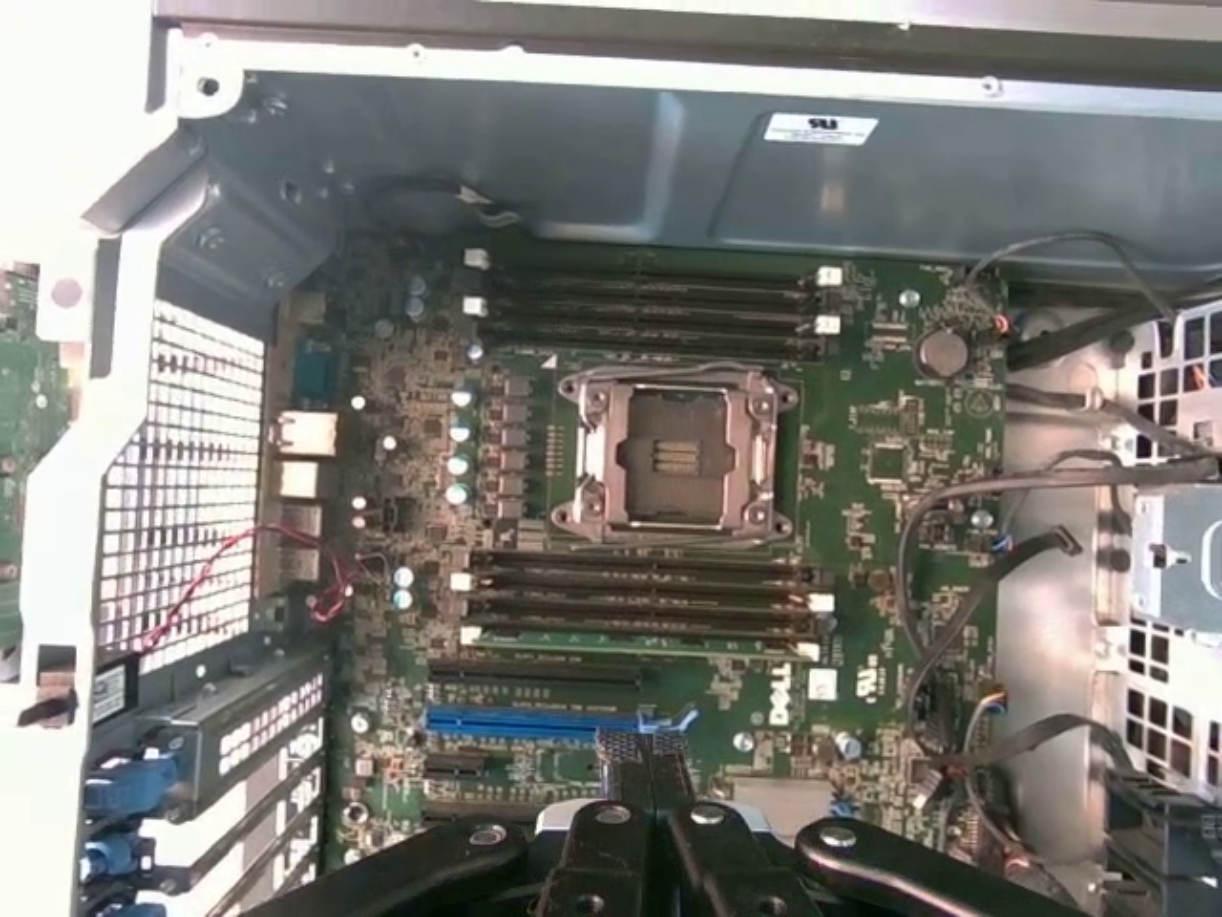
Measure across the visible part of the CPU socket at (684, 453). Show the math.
Physical size: about 8.5 cm
Edges: (577, 453), (774, 453)
Apparent size = 774 - 577 = 197 px
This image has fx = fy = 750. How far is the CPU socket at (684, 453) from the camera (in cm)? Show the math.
Depth = focal length * physical size / apparent size = 750 * 8.5 / 197 = 32.4 cm
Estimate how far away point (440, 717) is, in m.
0.318
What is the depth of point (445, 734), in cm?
32.6
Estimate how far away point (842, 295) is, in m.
0.329
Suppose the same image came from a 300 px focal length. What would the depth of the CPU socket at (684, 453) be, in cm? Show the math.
Depth = focal length * physical size / apparent size = 300 * 8.5 / 197 = 12.9 cm
